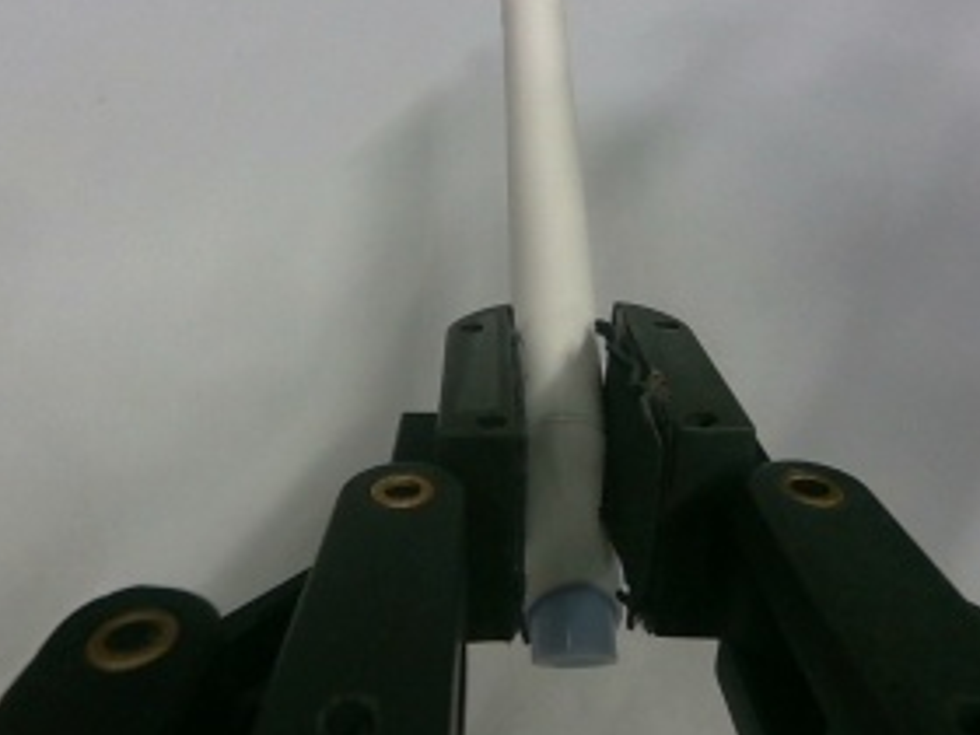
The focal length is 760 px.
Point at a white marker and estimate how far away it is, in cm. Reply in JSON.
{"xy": [568, 554], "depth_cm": 8.2}
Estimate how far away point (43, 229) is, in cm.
18.1
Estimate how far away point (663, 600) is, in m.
0.076
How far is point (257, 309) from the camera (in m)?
0.175
